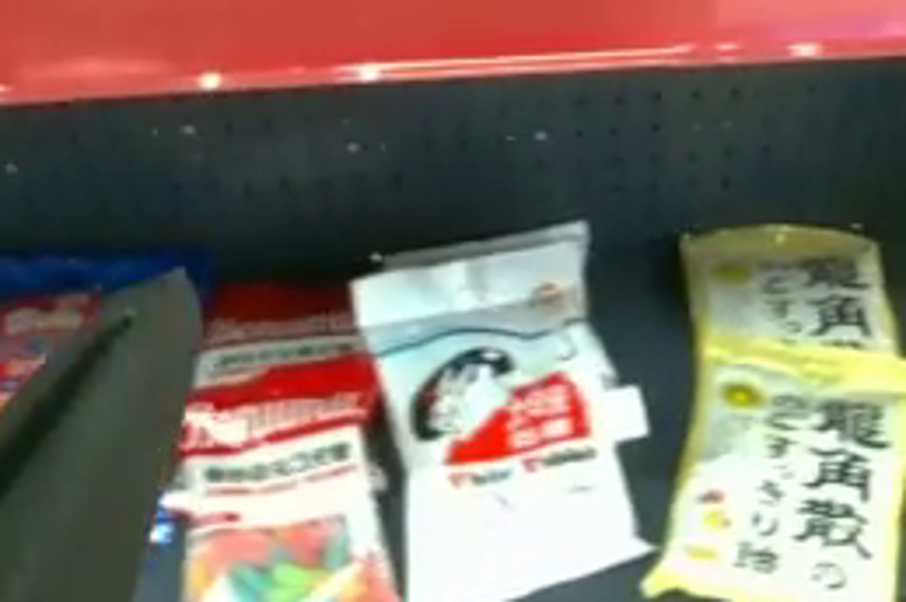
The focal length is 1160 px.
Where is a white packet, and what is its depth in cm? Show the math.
Location: (515, 414)
Endpoints: (401, 448), (638, 406)
Apparent size = sqrt((638 - 401)**2 + (448 - 406)**2) = 241 px
Actual size ~ 14.2 cm
Distance = focal length * actual size / apparent size = 1160 * 14.2 / 241 = 68.3 cm
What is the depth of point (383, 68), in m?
0.324
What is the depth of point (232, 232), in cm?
77.8
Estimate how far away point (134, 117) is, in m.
0.718
